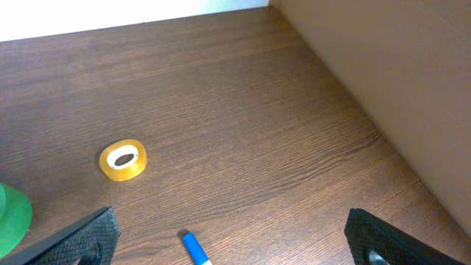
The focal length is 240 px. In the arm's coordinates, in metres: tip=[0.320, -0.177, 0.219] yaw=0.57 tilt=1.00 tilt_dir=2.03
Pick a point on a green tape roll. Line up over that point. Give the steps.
Green tape roll: pixel (15, 203)
Where the gripper would land: (200, 261)
Error right in the image: about -0.207 m
Error up in the image: about 0.050 m
Image right, in the arm's axes = (cos(yaw), sin(yaw)) = (cos(0.57), sin(0.57)) = (0.842, 0.540)
Image up, in the arm's axes = (-sin(yaw), cos(yaw)) = (-0.540, 0.842)
Move = error right * image right + error up * image up = -0.207 * (0.842, 0.540) + 0.050 * (-0.540, 0.842) = (-0.201, -0.070) m
Target = tip + move = (0.320, -0.177) + (-0.201, -0.070) = (0.119, -0.247) m
Length of the move = sqrt((-0.201)^2 + (-0.070)^2) = 0.213 m
Lined up before the move (within 0.02 m)? 0.213 >= 0.02, so no
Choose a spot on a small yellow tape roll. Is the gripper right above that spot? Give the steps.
Small yellow tape roll: pixel (121, 172)
Where the gripper would land: (200, 261)
Error right in the image: about -0.111 m
Error up in the image: about 0.100 m
Image right, in the arm's axes = (cos(yaw), sin(yaw)) = (cos(0.57), sin(0.57)) = (0.842, 0.540)
Image up, in the arm's axes = (-sin(yaw), cos(yaw)) = (-0.540, 0.842)
Move = error right * image right + error up * image up = -0.111 * (0.842, 0.540) + 0.100 * (-0.540, 0.842) = (-0.147, 0.024) m
Target = tip + move = (0.320, -0.177) + (-0.147, 0.024) = (0.173, -0.153) m
Length of the move = sqrt((-0.147)^2 + 0.024^2) = 0.149 m
Lined up (within 0.02 m)? 0.149 >= 0.02, so no
